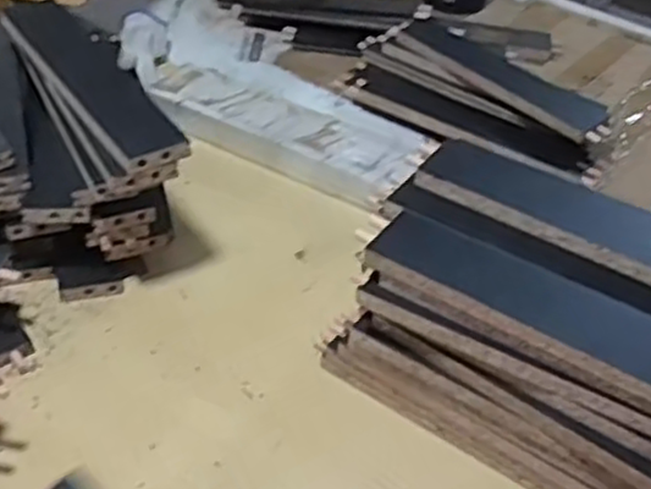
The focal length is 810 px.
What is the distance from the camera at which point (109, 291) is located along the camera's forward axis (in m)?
0.742

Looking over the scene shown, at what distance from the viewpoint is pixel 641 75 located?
3.690 feet

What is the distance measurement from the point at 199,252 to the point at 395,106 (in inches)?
13.53

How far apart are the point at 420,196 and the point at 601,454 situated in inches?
8.91

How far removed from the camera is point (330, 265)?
2.560 feet

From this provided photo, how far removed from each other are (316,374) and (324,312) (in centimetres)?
7.2

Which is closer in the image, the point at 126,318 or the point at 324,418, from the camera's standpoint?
the point at 324,418

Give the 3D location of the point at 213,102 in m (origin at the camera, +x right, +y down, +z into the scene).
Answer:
(-0.125, -0.157, 0.925)

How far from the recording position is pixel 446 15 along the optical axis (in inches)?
46.56

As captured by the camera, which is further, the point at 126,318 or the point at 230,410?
the point at 126,318

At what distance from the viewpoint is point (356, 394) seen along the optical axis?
664 mm

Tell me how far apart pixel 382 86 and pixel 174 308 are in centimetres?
43.9

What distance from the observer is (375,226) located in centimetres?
60.7

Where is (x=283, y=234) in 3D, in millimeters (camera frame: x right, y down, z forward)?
(-41, -9, 824)

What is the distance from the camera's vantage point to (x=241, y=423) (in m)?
0.644

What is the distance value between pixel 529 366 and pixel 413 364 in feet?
0.307

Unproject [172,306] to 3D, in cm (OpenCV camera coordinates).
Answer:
(-13.8, 5.7, 74.1)

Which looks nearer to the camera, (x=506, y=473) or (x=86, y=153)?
(x=506, y=473)

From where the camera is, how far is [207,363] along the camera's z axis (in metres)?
0.690

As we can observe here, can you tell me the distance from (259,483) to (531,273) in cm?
25.3

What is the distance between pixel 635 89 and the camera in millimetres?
1103
